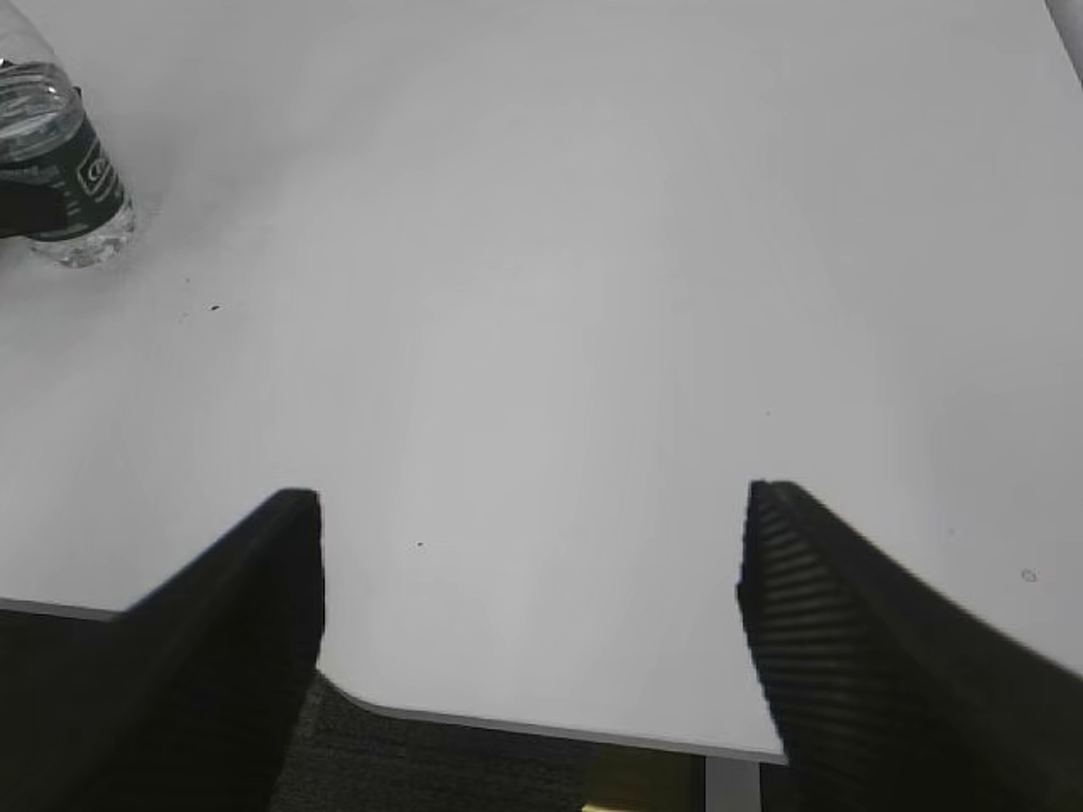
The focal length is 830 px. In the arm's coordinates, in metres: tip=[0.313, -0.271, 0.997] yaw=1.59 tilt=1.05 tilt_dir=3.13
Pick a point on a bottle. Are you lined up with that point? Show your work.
Bottle: at (51, 148)
Going straight down, the gripper lands at: (501, 803)
Error right in the picture ≈ -0.214 m
Error up in the picture ≈ 0.269 m
Picture right, in the arm's axes = (cos(yaw), sin(yaw)) = (cos(1.59), sin(1.59)) = (-0.019, 1.000)
Picture up, in the arm's axes = (-sin(yaw), cos(yaw)) = (-1.000, -0.019)
Move = error right * picture right + error up * picture up = -0.214 * (-0.019, 1.000) + 0.269 * (-1.000, -0.019) = (-0.265, -0.219) m
New position = tip + move = (0.313, -0.271) + (-0.265, -0.219) = (0.048, -0.490) m
Distance to move = sqrt((-0.265)^2 + (-0.219)^2) = 0.344 m
Lined up (within 0.02 m)? 0.344 >= 0.02, so no
